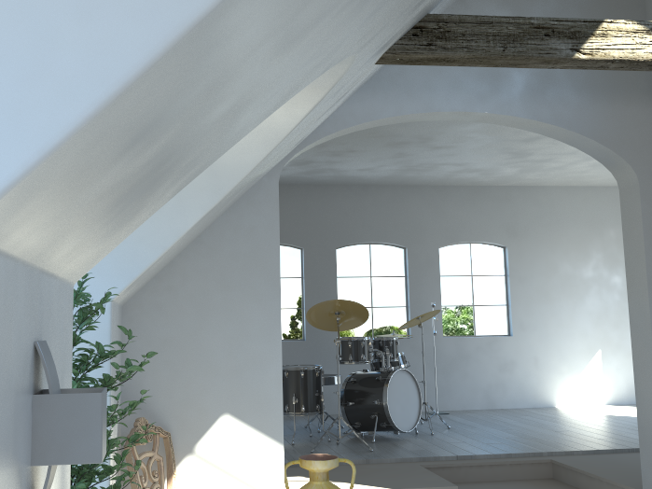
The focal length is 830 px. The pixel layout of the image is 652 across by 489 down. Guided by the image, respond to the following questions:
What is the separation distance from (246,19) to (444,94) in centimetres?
475

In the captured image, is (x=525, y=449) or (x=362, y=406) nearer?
(x=525, y=449)

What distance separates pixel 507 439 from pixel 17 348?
7573 mm

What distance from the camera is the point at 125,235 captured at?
221 cm

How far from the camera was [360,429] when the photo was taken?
8.59 meters

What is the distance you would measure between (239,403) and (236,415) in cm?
8

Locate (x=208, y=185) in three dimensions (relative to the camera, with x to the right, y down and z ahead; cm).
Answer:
(-58, -29, 404)

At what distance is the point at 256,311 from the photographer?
5370 mm

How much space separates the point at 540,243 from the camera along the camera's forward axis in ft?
37.3

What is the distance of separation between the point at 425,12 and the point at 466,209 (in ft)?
23.4

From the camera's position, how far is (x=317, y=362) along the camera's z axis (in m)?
10.6

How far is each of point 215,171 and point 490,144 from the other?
5.11m

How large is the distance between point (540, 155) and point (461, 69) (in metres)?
3.72

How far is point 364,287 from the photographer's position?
10.9 m

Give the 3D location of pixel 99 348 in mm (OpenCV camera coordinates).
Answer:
(-955, 438, 3461)

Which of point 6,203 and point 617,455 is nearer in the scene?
point 6,203

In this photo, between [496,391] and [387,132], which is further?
[496,391]

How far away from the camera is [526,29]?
14.9ft

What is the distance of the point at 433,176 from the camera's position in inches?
412

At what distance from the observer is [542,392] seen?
36.7 feet

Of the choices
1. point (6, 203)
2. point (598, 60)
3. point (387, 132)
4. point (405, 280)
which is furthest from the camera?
point (405, 280)

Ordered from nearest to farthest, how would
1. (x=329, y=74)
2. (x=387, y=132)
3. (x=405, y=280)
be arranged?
(x=329, y=74) < (x=387, y=132) < (x=405, y=280)

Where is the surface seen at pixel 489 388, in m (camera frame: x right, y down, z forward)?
(2.11, 1.87, 11.04)
